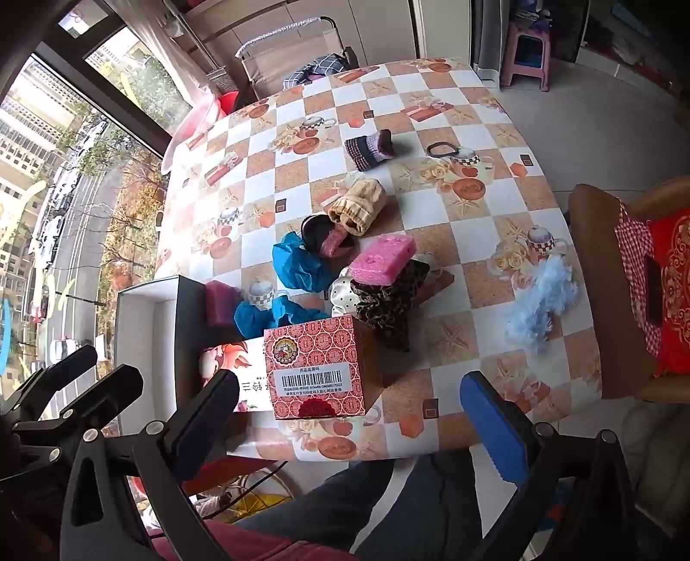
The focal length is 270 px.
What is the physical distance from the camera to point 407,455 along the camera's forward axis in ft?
0.961

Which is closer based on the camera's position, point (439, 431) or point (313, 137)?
point (439, 431)

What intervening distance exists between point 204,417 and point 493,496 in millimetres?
1101

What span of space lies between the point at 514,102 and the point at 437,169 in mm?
1290

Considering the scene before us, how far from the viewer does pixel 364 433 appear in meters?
0.309

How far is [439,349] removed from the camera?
31.5 centimetres

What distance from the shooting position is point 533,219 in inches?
12.29

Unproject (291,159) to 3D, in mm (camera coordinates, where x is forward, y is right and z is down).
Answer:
(437, -104, -250)

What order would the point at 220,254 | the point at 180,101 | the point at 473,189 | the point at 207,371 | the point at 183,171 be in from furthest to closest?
the point at 180,101, the point at 183,171, the point at 220,254, the point at 473,189, the point at 207,371

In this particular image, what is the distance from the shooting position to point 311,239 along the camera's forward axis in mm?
336

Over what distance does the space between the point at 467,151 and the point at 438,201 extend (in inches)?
4.64

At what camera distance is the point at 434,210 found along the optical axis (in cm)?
35.3

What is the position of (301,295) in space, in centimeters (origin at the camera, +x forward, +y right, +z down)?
(37.4, -6.6, 0.0)

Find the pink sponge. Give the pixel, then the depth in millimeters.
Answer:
(381, 258), 262 millimeters

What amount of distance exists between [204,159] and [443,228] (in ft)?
1.800

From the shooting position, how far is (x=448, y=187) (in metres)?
0.356

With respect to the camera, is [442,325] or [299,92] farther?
[299,92]

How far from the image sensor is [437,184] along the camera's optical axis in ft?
1.183
